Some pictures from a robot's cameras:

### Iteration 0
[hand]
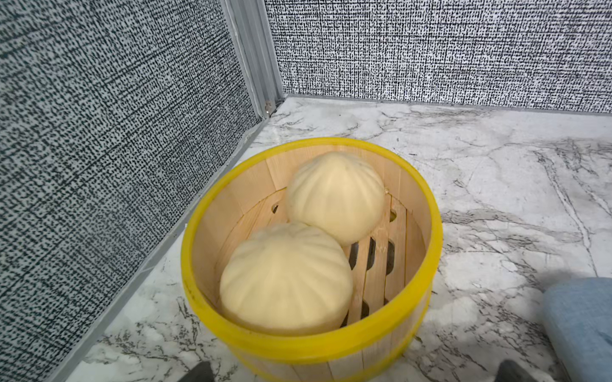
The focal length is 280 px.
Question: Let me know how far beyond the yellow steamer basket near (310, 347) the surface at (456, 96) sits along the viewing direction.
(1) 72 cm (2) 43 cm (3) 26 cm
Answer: 3

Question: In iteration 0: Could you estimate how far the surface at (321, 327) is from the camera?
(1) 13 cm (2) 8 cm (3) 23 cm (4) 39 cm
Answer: 1

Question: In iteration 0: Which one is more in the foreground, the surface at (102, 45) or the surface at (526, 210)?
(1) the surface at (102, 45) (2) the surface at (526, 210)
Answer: 2


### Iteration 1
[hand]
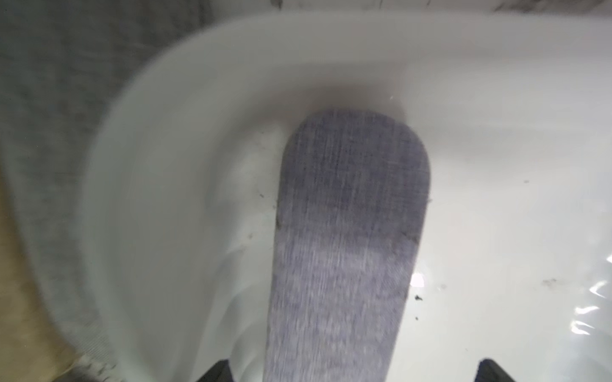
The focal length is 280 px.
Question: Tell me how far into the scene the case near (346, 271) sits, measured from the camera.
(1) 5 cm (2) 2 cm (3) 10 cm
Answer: 3

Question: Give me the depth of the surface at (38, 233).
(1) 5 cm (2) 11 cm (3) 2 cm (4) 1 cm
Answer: 2

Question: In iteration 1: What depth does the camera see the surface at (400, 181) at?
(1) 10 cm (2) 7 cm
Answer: 1


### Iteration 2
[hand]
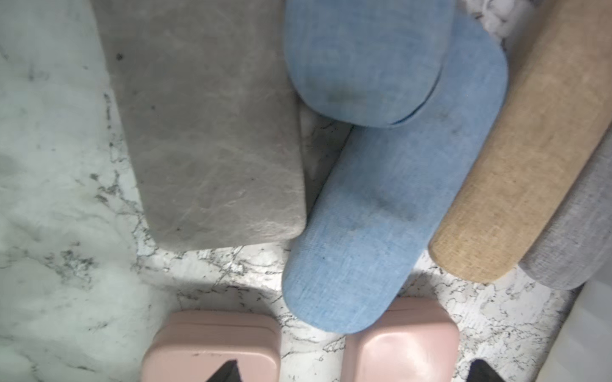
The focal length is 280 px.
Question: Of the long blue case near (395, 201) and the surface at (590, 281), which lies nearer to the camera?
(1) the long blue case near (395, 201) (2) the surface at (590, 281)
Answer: 1

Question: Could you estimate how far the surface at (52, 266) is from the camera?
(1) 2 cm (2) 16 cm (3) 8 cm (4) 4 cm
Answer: 2

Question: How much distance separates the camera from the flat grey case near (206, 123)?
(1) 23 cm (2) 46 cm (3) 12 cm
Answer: 3

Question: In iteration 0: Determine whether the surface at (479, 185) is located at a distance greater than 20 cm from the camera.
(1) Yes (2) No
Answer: 1

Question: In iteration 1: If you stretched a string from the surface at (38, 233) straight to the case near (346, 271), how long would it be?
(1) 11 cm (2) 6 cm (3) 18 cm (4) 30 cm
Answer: 1

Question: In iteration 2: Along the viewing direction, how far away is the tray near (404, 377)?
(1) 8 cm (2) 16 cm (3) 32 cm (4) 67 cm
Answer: 2

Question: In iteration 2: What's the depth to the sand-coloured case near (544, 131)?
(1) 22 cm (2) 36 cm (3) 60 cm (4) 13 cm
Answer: 4

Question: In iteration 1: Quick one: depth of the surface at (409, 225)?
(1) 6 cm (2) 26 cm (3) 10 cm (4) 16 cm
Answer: 3

